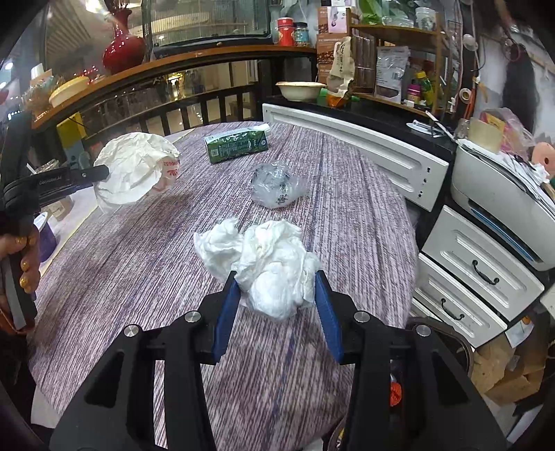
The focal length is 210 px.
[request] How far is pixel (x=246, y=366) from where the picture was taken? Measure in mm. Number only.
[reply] 135
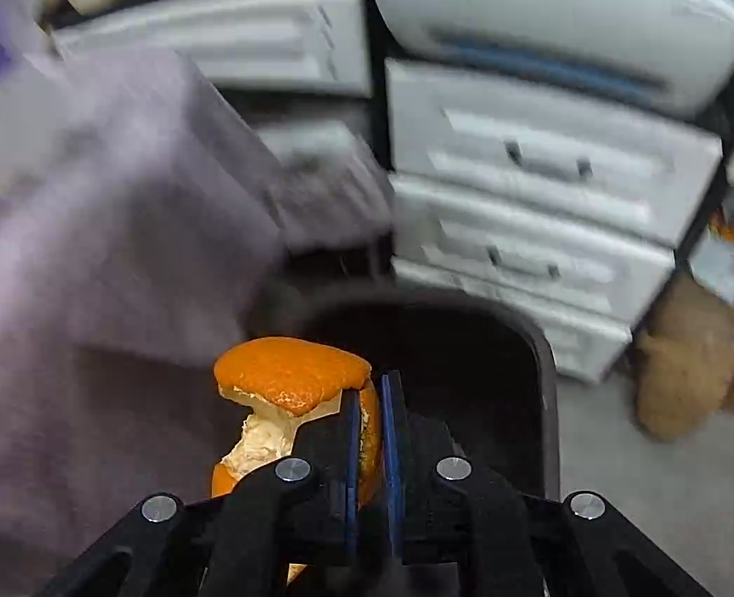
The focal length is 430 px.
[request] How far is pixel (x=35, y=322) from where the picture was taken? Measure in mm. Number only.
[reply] 151
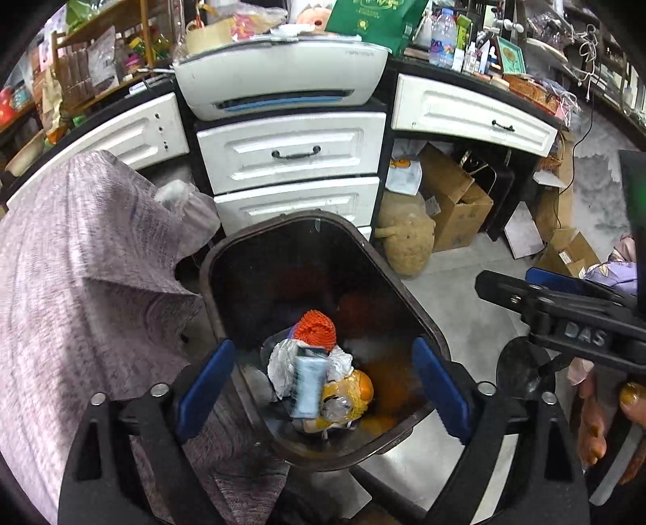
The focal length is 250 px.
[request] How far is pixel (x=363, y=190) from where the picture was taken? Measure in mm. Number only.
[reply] 638
